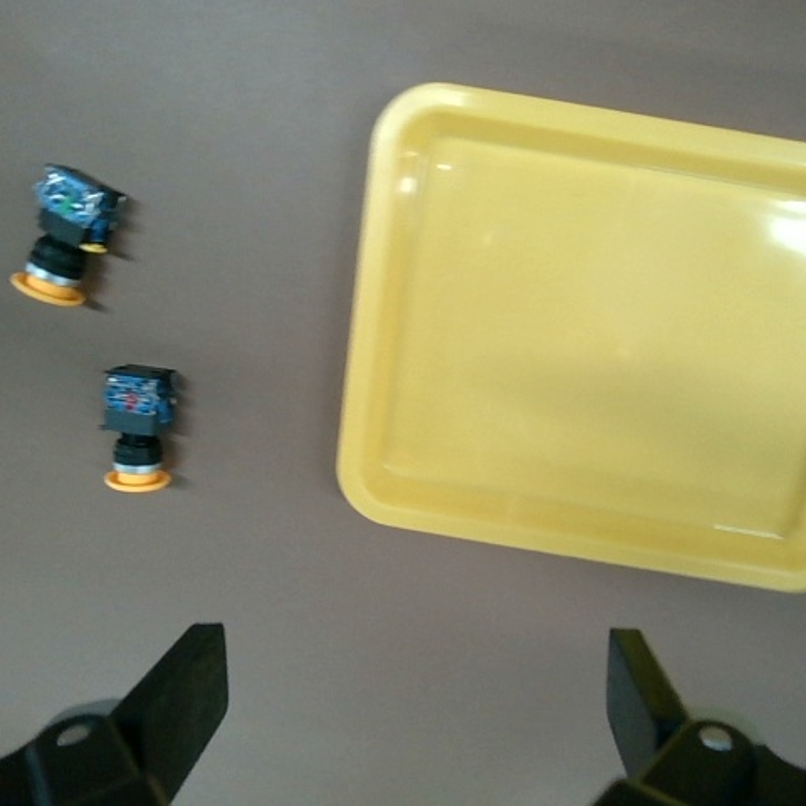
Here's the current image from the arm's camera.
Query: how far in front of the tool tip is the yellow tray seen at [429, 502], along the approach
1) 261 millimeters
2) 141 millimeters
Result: 1)
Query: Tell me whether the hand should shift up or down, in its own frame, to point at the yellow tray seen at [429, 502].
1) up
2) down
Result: 2)
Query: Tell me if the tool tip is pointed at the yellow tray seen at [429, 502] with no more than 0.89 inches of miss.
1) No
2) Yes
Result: 1)
